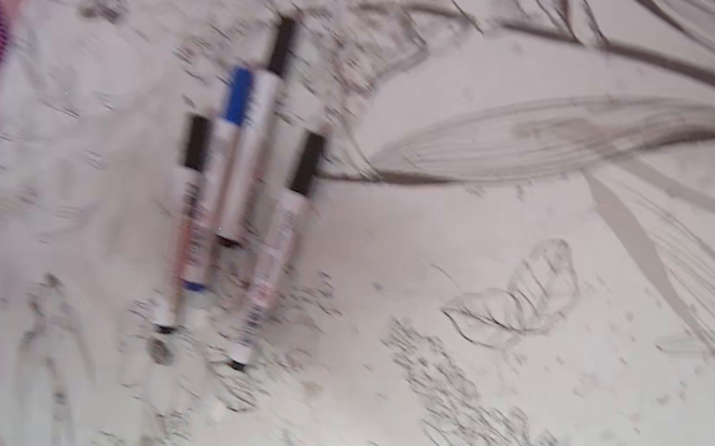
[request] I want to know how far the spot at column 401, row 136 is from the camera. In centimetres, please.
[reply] 32.3cm
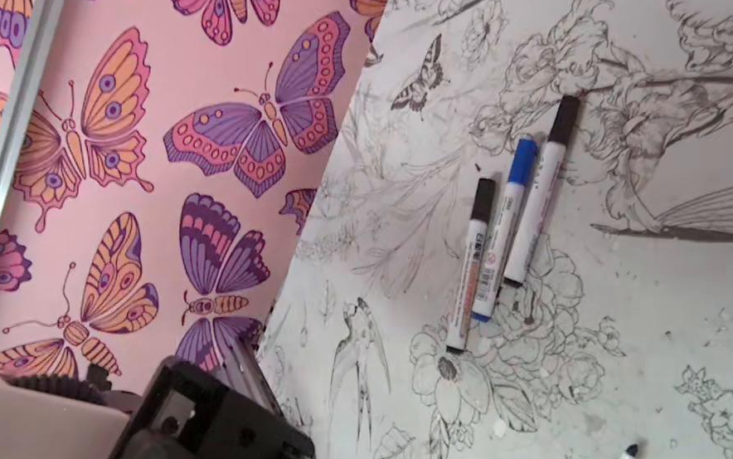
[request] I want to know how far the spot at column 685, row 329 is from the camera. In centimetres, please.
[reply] 35.4cm
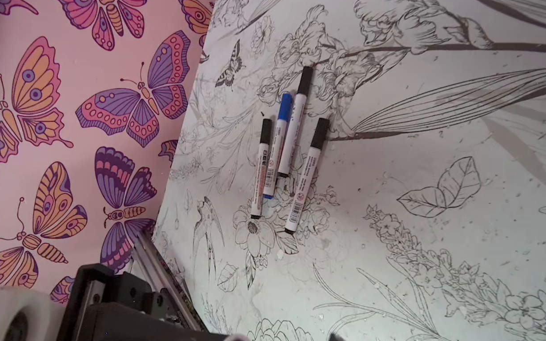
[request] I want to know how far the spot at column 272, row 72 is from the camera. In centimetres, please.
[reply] 46.8cm
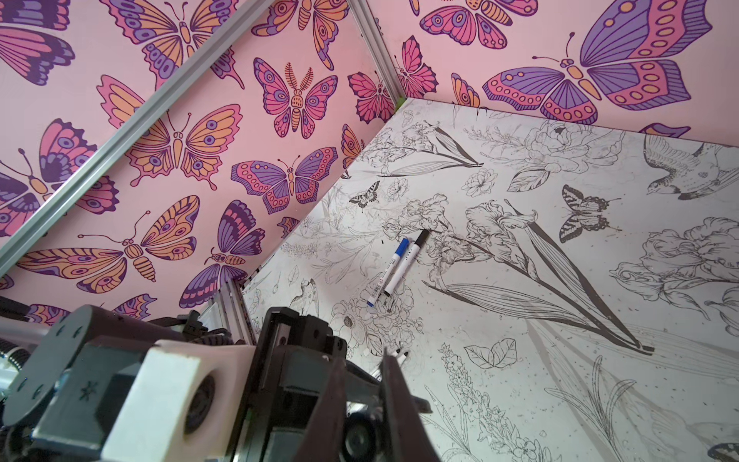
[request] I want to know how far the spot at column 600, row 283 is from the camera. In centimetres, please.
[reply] 33.1cm
